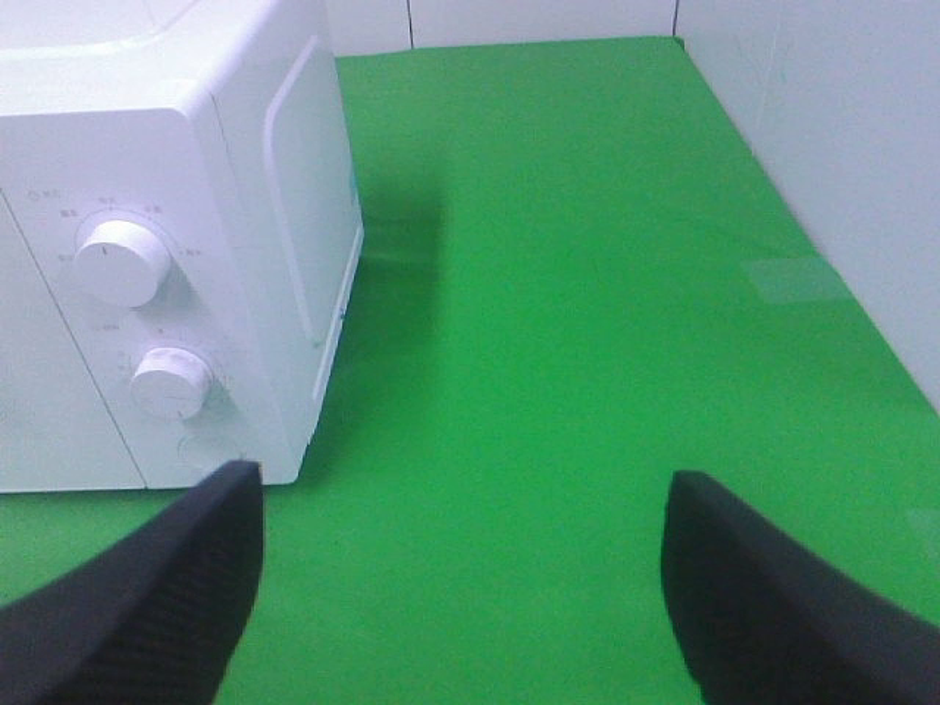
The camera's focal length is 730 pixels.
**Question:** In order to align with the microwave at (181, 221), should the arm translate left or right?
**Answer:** Left, I think.

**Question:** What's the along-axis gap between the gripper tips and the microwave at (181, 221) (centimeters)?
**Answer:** 23.1 cm in the pointing direction.

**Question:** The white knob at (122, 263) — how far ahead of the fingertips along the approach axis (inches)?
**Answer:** 8.7 in.

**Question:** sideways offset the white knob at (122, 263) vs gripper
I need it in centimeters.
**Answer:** I'd say 15.1 cm to the left.

